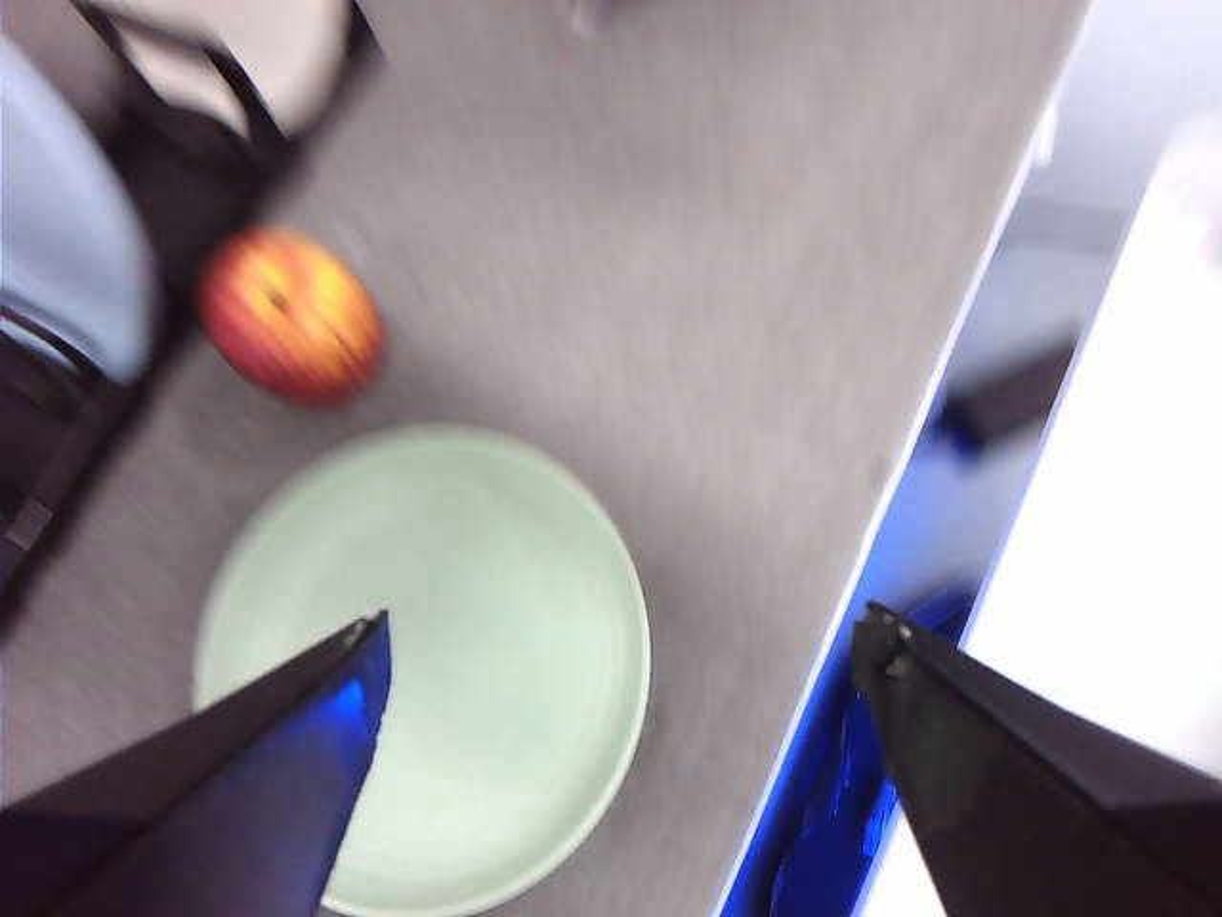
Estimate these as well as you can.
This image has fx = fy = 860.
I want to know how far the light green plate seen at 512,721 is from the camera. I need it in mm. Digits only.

381

